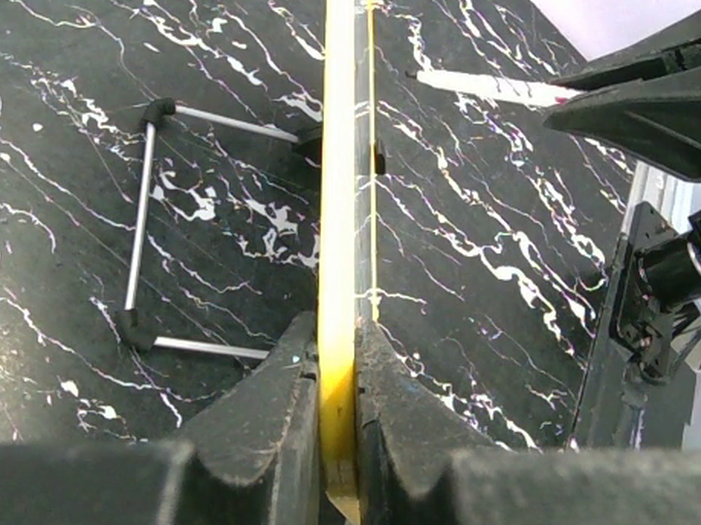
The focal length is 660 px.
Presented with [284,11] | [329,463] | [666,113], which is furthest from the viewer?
[284,11]

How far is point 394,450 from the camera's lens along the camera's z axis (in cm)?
7.4

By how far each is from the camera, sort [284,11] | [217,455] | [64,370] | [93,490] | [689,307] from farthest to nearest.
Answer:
[689,307], [284,11], [64,370], [217,455], [93,490]

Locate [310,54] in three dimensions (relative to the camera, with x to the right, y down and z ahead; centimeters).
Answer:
(-3.1, -16.2, 51.0)

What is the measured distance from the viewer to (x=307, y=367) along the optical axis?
0.109m

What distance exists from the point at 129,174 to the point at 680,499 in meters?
0.383

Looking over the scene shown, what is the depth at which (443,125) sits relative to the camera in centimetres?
57.0

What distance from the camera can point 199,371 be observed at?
0.359m

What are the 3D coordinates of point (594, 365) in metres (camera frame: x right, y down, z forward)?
(0.206, 0.087, 0.556)

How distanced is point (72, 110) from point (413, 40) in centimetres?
32.8

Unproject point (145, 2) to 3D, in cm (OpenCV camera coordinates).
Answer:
(-13.7, -17.5, 43.8)

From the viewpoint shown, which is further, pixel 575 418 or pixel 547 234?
pixel 547 234

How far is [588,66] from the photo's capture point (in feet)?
1.008

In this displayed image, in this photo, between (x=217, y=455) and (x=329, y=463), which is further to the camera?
(x=329, y=463)

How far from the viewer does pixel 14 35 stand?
1.229ft

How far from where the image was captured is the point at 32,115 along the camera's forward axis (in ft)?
1.187

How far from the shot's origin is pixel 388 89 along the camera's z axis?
0.546 m

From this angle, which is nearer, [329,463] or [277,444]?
[277,444]

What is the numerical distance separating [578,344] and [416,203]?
7.34 inches

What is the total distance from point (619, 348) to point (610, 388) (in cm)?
4.6

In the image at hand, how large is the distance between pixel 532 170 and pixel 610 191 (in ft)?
0.402

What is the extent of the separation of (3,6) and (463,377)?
1.225 feet

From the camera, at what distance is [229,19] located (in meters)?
0.476
